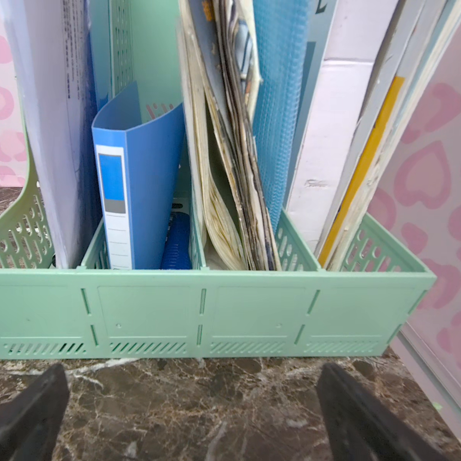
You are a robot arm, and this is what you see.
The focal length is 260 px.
What move do the gripper fingers need, in their own frame, to reach the blue rectangle at [111, 168]? Answer in a sentence.
To bring the fingertips to the blue rectangle at [111, 168], the gripper must move 48 millimetres to the left, 51 millimetres up and 86 millimetres forward.

